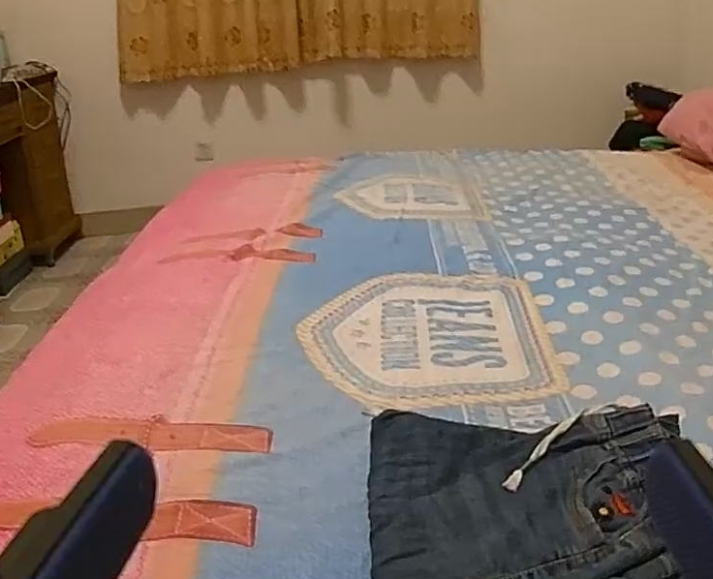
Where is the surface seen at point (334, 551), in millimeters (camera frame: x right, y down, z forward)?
(-22, 231, 487)

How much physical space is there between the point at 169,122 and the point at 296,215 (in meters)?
1.560

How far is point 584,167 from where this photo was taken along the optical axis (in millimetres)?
1551

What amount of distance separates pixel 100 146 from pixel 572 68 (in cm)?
215.7

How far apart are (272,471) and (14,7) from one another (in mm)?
2685

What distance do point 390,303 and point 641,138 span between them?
1.679 metres

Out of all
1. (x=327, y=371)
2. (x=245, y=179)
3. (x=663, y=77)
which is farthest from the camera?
(x=663, y=77)

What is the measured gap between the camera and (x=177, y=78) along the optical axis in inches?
93.84

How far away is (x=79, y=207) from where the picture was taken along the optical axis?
104.38 inches

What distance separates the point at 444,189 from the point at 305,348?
2.404ft

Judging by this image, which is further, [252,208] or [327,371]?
[252,208]

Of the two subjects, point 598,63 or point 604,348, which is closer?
point 604,348

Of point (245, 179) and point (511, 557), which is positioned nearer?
point (511, 557)

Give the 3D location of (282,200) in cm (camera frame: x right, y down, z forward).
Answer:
(-16.8, -19.9, 131.9)

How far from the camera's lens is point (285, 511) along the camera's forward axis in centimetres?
53.0

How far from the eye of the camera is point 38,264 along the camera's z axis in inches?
92.24

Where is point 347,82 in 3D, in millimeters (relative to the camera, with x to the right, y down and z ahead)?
(-47, -873, 2403)

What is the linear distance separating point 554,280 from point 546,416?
1.109ft

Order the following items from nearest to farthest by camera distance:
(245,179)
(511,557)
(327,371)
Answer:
(511,557), (327,371), (245,179)

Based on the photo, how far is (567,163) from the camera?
1603 mm

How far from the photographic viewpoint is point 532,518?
45.8 cm

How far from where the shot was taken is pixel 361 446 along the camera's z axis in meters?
0.617

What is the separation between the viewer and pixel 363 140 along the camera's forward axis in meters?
2.516
